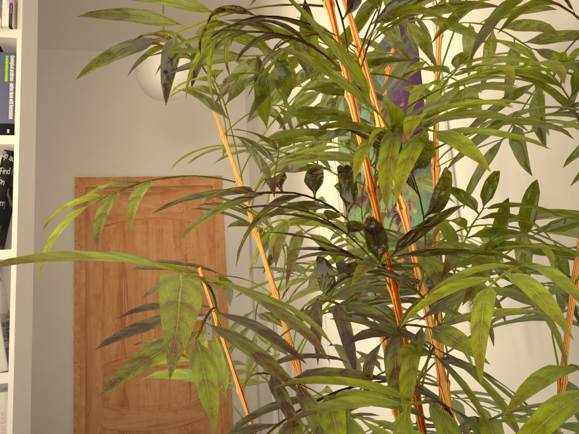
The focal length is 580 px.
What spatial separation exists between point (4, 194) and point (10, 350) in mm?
471

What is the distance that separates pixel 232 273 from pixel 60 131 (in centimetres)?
143

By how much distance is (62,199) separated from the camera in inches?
143

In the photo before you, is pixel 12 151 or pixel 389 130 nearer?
pixel 389 130

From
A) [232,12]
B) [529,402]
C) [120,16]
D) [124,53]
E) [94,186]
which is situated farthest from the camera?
[94,186]

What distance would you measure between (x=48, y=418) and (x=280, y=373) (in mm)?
3442

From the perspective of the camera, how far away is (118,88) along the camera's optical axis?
3.85 m

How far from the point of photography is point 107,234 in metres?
3.69

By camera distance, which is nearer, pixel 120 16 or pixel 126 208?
pixel 120 16

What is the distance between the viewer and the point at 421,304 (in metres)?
0.43

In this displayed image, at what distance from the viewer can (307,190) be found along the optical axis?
259 centimetres

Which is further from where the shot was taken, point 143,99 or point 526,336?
point 143,99

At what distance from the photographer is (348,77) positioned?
60cm

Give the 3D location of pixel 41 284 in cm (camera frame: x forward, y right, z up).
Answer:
(353, -150, -41)

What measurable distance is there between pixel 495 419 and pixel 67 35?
376 cm

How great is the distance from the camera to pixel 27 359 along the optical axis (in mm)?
1875

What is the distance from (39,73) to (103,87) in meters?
0.41

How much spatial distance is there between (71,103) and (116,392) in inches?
72.5

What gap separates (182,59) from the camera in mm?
2688

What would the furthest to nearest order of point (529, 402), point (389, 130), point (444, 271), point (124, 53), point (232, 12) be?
1. point (529, 402)
2. point (124, 53)
3. point (232, 12)
4. point (444, 271)
5. point (389, 130)

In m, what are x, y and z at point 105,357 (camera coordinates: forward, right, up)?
(3.56, -1.12, -0.86)

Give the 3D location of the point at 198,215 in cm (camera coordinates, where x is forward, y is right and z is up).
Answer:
(383, -60, 1)

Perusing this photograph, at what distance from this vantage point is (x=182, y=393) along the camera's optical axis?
3.62 metres
